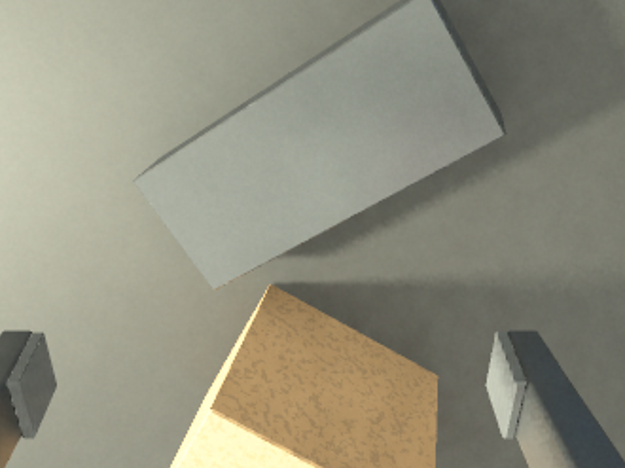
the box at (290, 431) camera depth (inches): 8.8
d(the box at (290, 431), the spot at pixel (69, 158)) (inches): 5.6
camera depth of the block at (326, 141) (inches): 9.2
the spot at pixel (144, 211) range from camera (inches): 11.3
